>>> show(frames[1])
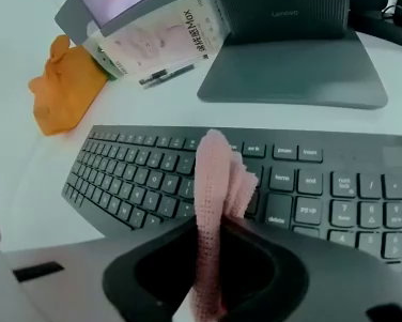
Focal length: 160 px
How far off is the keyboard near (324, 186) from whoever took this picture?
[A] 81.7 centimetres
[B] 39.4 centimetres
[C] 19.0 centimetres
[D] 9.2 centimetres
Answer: [D]
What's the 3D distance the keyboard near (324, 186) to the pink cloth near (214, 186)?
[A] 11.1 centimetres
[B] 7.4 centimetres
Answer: [B]
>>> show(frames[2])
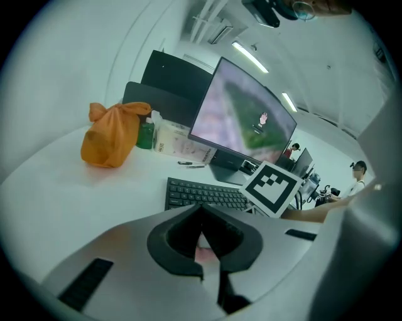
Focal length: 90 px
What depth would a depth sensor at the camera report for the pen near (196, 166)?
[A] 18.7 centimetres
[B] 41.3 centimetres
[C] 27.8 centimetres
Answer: [B]
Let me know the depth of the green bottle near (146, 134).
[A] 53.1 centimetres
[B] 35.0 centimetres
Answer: [B]
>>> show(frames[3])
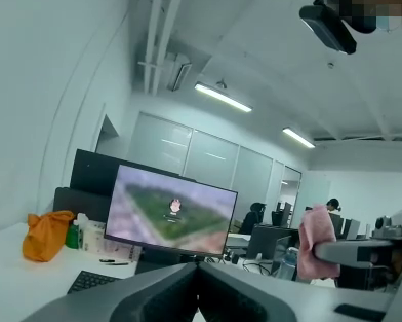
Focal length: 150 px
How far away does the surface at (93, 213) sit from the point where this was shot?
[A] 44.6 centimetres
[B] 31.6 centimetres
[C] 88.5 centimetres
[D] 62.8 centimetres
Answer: [D]
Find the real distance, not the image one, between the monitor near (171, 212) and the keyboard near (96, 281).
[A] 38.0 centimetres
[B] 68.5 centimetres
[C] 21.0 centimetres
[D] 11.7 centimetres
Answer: [A]
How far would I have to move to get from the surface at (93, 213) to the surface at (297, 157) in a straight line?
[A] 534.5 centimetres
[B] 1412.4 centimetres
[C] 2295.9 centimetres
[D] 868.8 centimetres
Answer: [A]
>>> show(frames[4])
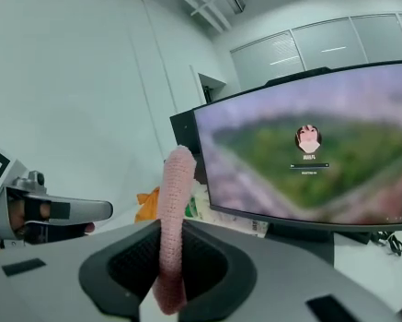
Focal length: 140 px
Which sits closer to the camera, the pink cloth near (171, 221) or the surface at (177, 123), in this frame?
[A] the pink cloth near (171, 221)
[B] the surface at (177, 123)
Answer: [A]
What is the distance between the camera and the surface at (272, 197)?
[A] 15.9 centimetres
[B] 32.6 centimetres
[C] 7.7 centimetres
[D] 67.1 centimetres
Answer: [B]
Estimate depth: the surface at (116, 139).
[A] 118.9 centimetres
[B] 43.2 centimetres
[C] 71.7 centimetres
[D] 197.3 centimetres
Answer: [C]
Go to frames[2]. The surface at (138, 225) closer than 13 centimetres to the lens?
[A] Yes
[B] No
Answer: [A]
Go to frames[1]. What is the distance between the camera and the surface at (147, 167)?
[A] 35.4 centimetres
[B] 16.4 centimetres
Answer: [B]
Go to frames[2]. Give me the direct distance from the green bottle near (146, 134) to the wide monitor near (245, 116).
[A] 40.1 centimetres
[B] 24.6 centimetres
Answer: [A]
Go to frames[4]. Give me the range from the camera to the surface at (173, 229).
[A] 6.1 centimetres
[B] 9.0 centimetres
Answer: [B]
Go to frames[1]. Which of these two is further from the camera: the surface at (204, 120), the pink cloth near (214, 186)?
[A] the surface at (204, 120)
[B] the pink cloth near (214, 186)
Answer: [A]
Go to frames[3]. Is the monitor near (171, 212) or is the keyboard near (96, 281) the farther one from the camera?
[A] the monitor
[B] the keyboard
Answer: [A]
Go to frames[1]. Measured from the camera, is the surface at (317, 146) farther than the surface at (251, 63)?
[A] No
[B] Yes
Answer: [A]
